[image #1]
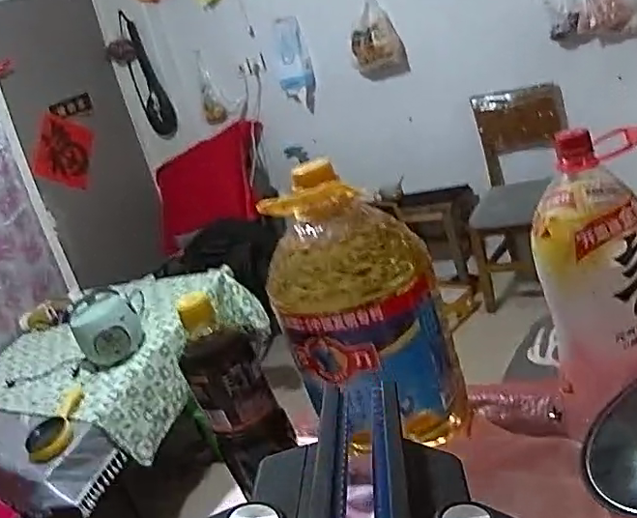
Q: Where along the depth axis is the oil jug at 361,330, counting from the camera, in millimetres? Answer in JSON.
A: {"result_mm": 541}
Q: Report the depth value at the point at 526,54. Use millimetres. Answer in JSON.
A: {"result_mm": 2222}
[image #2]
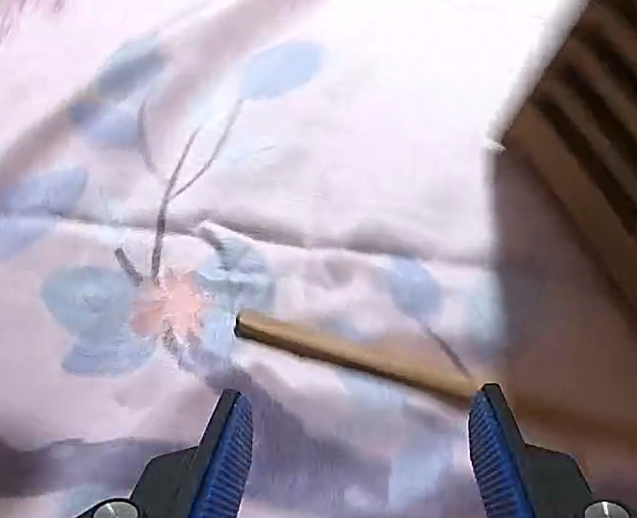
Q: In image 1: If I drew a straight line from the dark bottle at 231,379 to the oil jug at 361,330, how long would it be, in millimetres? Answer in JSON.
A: {"result_mm": 129}
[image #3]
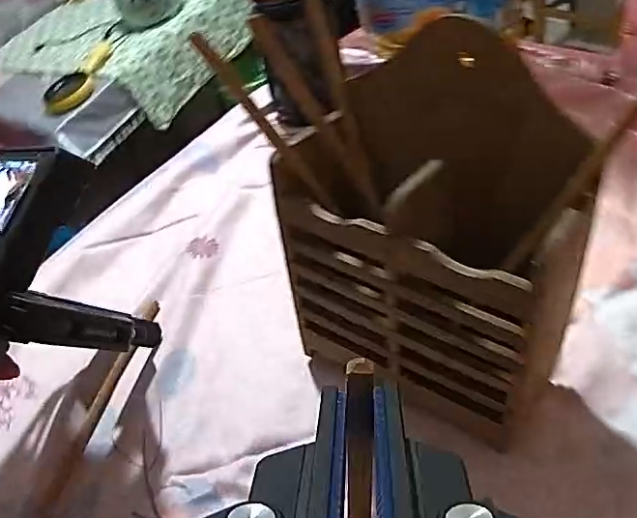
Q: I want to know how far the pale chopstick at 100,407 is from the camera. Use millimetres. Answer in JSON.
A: {"result_mm": 368}
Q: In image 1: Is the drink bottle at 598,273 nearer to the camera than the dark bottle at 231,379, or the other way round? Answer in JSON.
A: {"result": "drink bottle"}
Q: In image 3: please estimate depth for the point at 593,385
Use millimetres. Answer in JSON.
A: {"result_mm": 307}
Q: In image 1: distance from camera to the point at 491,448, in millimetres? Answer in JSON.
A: {"result_mm": 564}
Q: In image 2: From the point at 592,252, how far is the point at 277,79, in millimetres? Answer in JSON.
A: {"result_mm": 142}
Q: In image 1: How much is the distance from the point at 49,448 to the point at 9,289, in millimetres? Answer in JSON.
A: {"result_mm": 1224}
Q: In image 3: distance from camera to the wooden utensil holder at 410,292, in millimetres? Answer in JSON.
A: {"result_mm": 259}
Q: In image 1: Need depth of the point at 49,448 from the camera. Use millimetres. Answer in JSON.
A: {"result_mm": 1462}
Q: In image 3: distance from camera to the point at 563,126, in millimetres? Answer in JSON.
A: {"result_mm": 228}
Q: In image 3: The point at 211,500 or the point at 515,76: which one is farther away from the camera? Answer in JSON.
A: {"result": "point at 211,500"}
